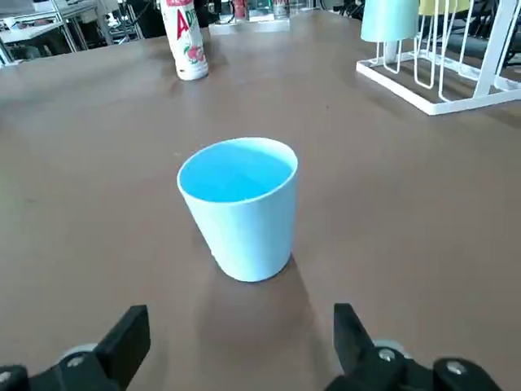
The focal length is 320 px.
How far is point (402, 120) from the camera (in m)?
0.40
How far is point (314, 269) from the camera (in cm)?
23.1
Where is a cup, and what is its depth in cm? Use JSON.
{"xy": [240, 208], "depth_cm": 17.6}
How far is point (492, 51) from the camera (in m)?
0.36
